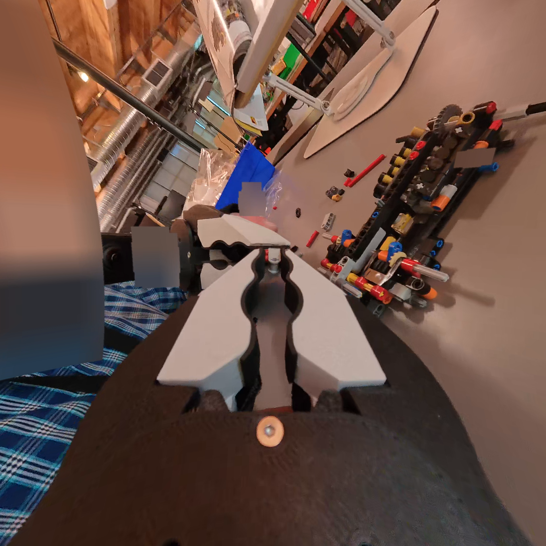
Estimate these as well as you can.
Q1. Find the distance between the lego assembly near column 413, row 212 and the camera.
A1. It's roughly 7.0 inches from the lens.

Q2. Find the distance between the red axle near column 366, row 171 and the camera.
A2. It's roughly 10.4 inches from the lens.

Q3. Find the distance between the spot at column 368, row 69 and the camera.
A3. It's roughly 15.4 inches from the lens.

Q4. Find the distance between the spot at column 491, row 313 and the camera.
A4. It's roughly 4.6 inches from the lens.

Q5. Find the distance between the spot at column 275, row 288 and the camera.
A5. It's roughly 12.9 inches from the lens.

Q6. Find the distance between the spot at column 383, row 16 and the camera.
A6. It's roughly 57.8 inches from the lens.

